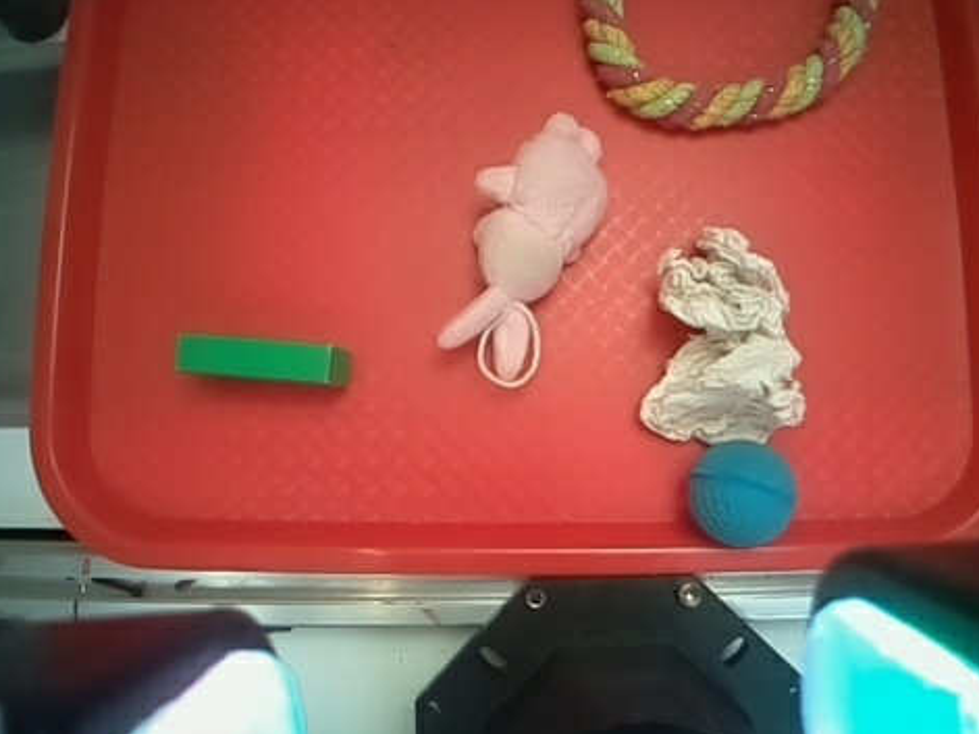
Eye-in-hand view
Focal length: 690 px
Sweeping your eyes across the image from left to right, which do you reach first, the blue ball or the green block at pixel column 262, row 362?
1: the blue ball
2: the green block
Answer:
2
Shove the green block at pixel column 262, row 362 away from the blue ball: does it go right or left in this picture?
1: left
2: right
Answer:
1
A scan reads the image's pixels row by row starting from the top. Which does it reach first, the blue ball or the pink plush toy?
1: the pink plush toy
2: the blue ball
Answer:
1
